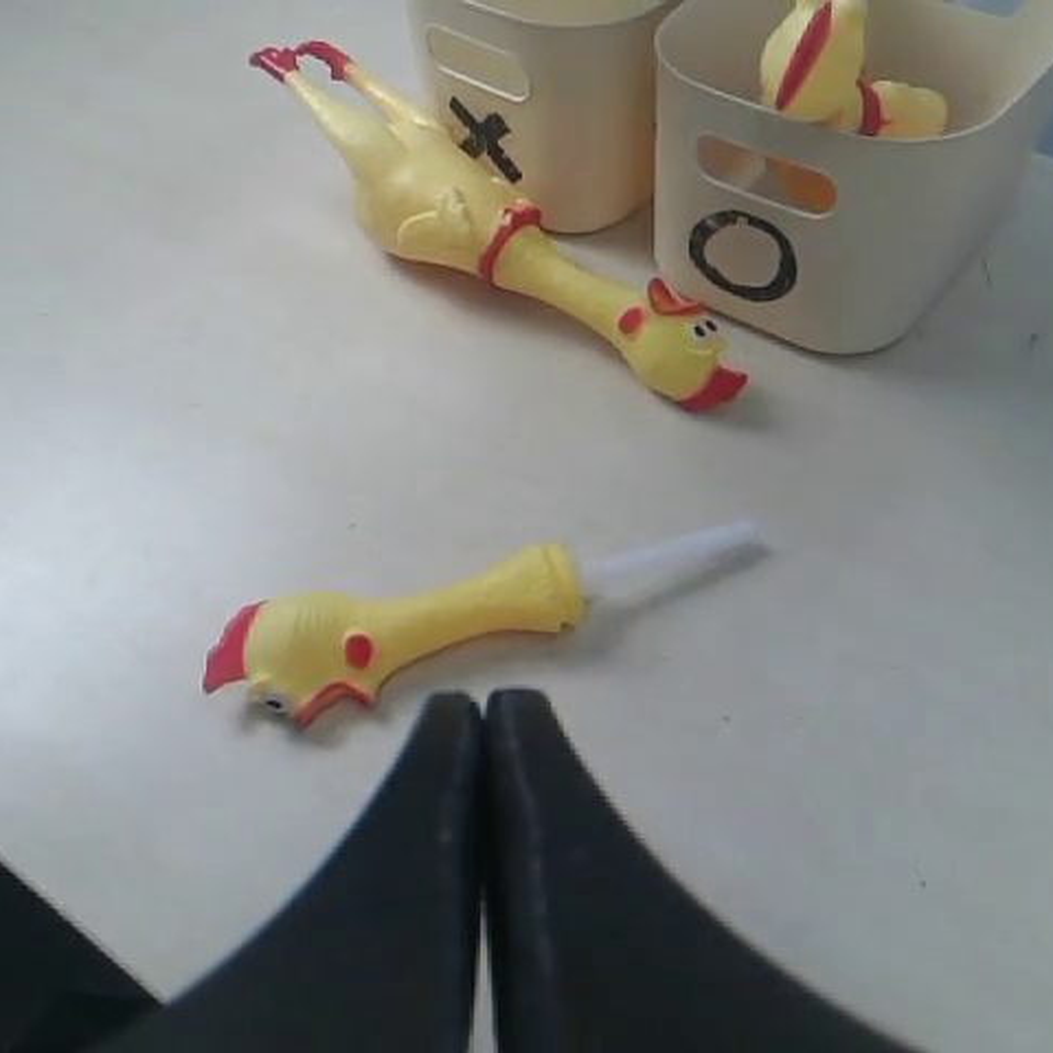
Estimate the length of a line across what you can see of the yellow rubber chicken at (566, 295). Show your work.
Actual size ≈ 29.0 cm
Endpoints: (316, 117), (719, 403)
Apparent size = √((719 - 316)² + (403 - 117)²) = 494 px
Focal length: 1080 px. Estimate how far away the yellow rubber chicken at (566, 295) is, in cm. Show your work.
Depth = focal length · actual size / apparent size = 1080 · 29.0 / 494 = 63.4 cm
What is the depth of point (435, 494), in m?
0.56
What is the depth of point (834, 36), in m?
0.41
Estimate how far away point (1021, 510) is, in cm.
52.9
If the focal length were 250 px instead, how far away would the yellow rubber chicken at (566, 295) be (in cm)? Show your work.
Depth = focal length · actual size / apparent size = 250 · 29.0 / 494 = 14.7 cm
